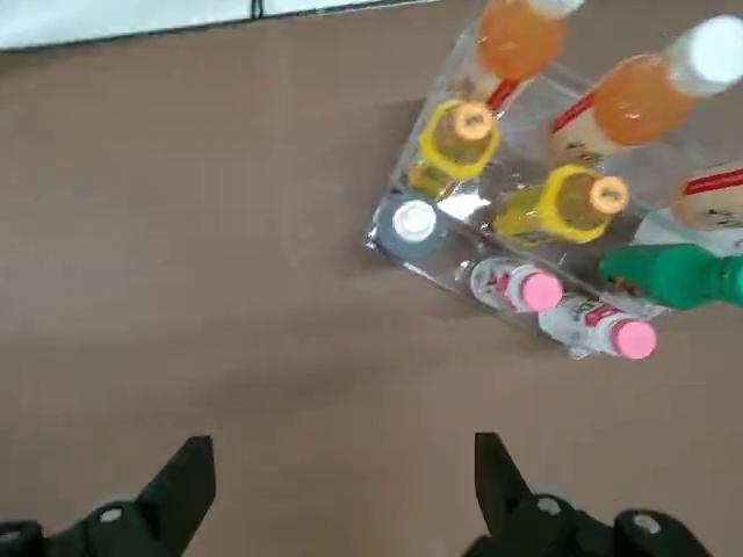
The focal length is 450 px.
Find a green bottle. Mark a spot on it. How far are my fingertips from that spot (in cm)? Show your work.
Where the fingertips would meet: at (348, 437), depth ≈ 15.6 cm
Green bottle: at (679, 275), depth ≈ 41.8 cm
Ahead = object depth − fingertip depth = 41.8 − 15.6 = 26.2 cm
Right of the fingertips ≈ 29.6 cm
Down from the fingertips ≈ -5.9 cm
Total distance = √(ahead² + right² + down²) = √(26.2² + 29.6² + (-5.9)²) = 40.0 cm
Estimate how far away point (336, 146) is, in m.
0.64
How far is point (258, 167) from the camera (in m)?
0.64
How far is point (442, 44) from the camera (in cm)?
62.8
